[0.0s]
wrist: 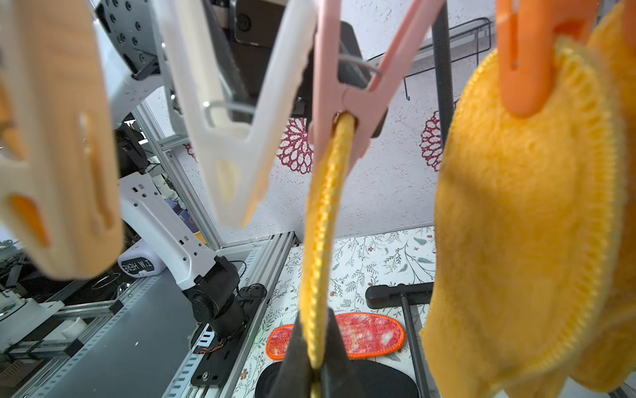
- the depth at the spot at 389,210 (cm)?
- 64.4 cm
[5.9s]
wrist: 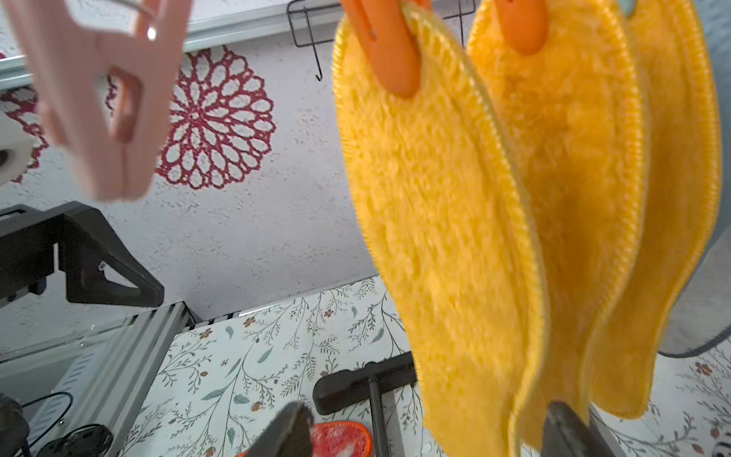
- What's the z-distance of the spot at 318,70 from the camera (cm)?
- 55.8 cm
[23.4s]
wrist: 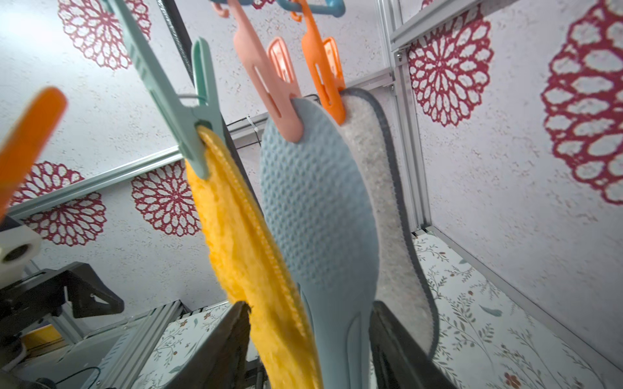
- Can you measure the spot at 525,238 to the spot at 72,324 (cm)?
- 109.7 cm
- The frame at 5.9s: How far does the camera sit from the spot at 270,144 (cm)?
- 60.4 cm
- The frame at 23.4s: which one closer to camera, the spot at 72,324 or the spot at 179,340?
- the spot at 179,340
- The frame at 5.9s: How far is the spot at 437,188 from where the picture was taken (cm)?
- 11.0 cm
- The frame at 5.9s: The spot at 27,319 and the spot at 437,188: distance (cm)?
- 81.2 cm
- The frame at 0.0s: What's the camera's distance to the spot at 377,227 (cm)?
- 67.5 cm
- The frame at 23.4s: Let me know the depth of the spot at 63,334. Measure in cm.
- 61.7 cm
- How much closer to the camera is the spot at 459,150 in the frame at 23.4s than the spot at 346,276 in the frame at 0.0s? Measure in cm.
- 8.2 cm
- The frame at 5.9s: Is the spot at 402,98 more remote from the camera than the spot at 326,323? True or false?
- false
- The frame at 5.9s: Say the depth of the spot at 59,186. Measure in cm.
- 61.3 cm
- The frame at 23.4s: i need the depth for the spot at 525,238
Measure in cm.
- 34.6 cm
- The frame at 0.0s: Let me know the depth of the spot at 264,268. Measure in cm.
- 61.6 cm
